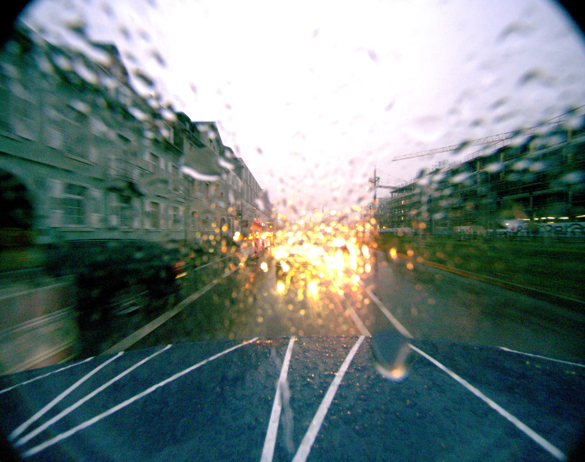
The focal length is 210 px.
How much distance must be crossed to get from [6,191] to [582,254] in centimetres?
3499

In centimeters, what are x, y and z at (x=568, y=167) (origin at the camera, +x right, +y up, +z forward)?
(4387, 1046, 3277)

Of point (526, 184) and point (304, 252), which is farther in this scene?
point (526, 184)

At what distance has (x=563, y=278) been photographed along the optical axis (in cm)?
726

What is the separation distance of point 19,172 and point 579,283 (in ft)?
63.4

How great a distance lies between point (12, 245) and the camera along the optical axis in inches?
292

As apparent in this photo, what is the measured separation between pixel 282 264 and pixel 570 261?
18239 millimetres

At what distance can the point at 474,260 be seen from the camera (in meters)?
12.4

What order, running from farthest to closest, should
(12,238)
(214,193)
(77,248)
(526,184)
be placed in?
(526,184) > (214,193) > (77,248) > (12,238)

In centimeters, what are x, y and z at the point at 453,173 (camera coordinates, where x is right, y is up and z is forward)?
(4550, 1711, 5847)

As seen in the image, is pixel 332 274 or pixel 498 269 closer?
pixel 332 274

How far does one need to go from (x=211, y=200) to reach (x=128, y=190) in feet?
43.3

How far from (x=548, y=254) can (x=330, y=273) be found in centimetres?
2034

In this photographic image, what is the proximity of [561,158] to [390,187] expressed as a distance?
34.2 meters

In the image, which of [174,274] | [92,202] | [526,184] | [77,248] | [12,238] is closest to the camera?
[174,274]

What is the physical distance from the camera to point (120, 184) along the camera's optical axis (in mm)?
11035

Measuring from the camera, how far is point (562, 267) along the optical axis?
10427 millimetres

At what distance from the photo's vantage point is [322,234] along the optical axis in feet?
197

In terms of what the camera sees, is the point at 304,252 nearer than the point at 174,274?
No

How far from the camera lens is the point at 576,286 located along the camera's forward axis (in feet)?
19.9

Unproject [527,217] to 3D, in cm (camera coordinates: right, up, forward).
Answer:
(4526, 304, 3984)

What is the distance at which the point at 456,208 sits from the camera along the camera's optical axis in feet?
181

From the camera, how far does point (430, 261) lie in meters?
10.7
